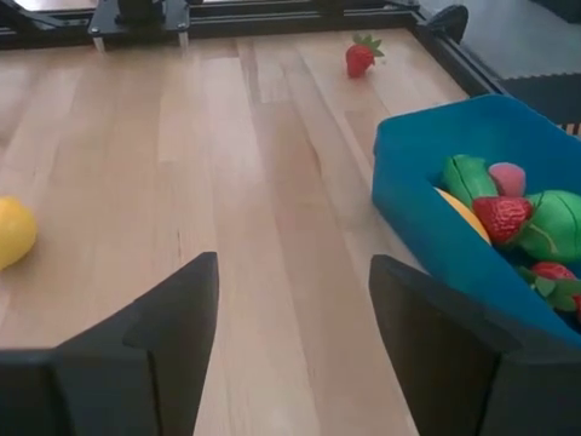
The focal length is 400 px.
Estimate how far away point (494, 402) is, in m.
0.06
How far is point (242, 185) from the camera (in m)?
0.34
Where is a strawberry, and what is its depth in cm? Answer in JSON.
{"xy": [502, 212], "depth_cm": 25.3}
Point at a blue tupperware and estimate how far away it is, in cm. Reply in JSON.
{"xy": [489, 127], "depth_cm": 32.1}
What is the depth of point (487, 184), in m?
0.30
